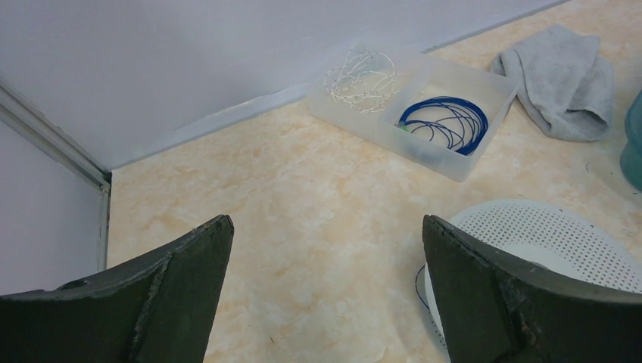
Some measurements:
Pixel 497,290 — depth?
1) 155 mm
2) 44 mm
3) 83 mm
3

When you look at this photo, can you tell me which of the two, pixel 202,268 or pixel 167,20, is positioned farther away from the camera that took it?
1) pixel 167,20
2) pixel 202,268
1

How much more depth does pixel 172,107 have than pixel 220,268?
1) 857 mm
2) 451 mm
3) 237 mm
2

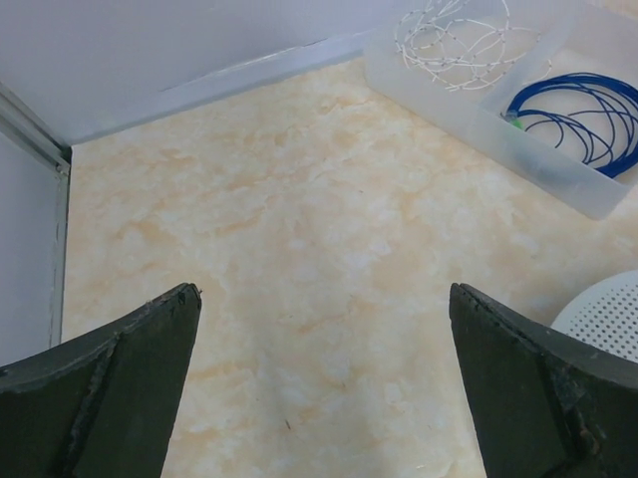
Pixel 338,122 — depth?
1) 4753 mm
2) 2221 mm
3) 1038 mm
4) 485 mm
4

When you look at this photo, can you tell me which of the two, pixel 53,402 or pixel 161,211, is positioned farther away from the camera that took it?
1) pixel 161,211
2) pixel 53,402
1

How much more depth does pixel 216,80 have than pixel 379,295?
1) 66 mm
2) 102 mm
3) 156 mm
3

